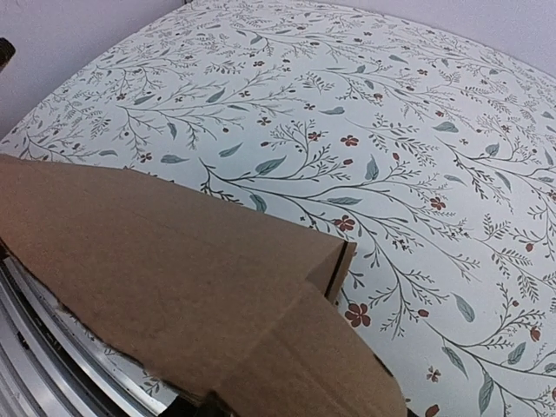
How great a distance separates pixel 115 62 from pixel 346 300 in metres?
0.554

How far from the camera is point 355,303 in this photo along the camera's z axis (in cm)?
19.3

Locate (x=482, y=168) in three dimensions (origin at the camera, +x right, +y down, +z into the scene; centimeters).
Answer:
(20.9, -3.9, 25.4)

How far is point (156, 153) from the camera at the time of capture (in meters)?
0.294

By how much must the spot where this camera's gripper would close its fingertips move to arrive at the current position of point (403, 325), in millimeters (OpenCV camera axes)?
(84, 29, 88)

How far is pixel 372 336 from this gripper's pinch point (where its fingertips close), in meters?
0.111

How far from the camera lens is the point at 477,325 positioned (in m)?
0.172

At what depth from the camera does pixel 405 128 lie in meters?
0.291

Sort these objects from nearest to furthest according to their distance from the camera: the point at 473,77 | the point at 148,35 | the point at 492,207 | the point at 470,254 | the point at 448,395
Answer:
1. the point at 448,395
2. the point at 470,254
3. the point at 492,207
4. the point at 473,77
5. the point at 148,35

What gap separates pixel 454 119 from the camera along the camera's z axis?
0.299 metres

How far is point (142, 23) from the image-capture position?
0.602 m

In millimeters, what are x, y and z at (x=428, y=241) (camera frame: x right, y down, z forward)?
(119, 28, 215)

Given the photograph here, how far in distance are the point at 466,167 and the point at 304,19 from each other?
1.368ft

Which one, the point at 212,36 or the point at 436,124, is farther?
the point at 212,36

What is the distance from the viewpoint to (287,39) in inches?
17.00

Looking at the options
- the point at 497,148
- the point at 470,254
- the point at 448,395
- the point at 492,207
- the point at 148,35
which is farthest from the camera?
the point at 148,35

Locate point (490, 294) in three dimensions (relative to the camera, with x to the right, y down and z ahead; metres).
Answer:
(0.165, 0.068, 0.184)

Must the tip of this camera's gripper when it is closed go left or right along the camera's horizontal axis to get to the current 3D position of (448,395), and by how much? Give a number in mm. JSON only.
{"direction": "right", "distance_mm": 112}

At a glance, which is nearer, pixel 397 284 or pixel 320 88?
pixel 397 284

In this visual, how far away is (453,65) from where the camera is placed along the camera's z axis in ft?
1.233

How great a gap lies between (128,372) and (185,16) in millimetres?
692

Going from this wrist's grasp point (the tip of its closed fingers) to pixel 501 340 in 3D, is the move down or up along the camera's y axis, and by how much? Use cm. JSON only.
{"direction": "down", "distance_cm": 4.7}

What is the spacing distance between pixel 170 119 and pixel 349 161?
21.2 cm

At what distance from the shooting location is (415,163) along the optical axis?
0.262 meters

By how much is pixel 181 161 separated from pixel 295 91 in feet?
0.525

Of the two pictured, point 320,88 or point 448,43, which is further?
point 448,43

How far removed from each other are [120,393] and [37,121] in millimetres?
469
